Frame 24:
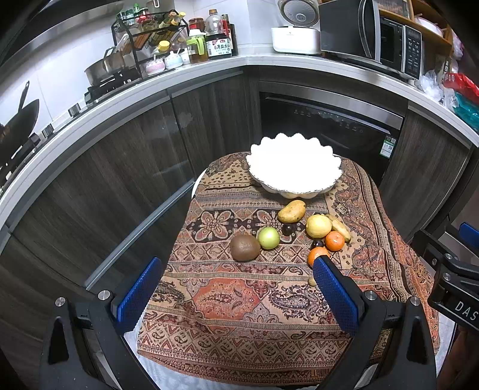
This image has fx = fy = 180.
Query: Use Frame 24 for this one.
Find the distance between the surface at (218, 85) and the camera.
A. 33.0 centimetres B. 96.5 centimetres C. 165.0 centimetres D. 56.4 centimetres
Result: D
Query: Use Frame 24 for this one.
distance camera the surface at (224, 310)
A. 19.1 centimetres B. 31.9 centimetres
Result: B
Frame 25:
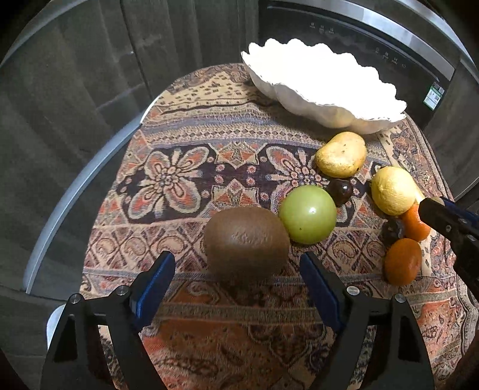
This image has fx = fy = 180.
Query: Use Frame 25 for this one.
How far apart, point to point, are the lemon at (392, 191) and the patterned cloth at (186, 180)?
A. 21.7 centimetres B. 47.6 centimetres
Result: A
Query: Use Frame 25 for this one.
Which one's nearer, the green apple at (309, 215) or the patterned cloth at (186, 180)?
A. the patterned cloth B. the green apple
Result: B
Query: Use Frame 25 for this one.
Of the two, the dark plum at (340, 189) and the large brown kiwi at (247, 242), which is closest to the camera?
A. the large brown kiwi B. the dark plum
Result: A
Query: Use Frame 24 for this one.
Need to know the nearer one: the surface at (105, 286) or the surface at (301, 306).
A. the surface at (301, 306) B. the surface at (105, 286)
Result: A
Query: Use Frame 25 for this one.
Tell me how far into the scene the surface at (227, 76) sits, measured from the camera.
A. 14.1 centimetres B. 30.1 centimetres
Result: B
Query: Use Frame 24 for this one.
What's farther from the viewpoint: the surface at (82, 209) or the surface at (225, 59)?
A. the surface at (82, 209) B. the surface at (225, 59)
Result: B
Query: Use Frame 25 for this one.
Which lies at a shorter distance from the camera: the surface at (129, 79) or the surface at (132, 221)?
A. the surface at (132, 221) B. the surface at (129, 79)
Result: A
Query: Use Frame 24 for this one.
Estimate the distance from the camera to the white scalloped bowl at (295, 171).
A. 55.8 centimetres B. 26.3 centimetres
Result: A
